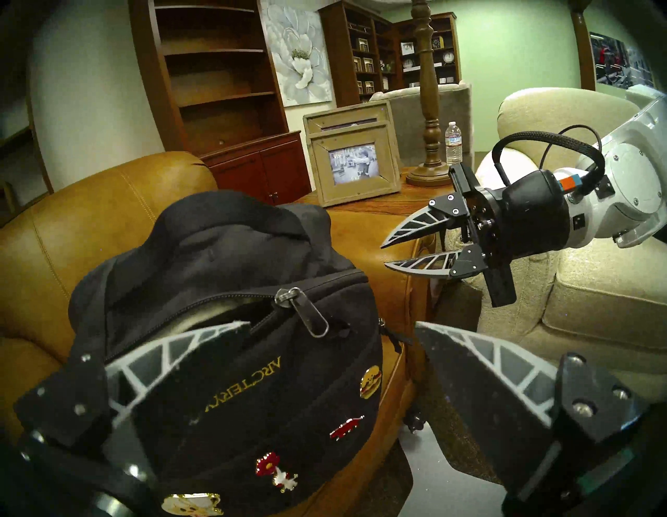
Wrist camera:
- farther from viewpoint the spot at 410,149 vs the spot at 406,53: The spot at 406,53.
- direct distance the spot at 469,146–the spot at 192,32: 210 cm.
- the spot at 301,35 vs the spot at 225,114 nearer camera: The spot at 225,114.
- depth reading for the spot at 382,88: 327 cm.
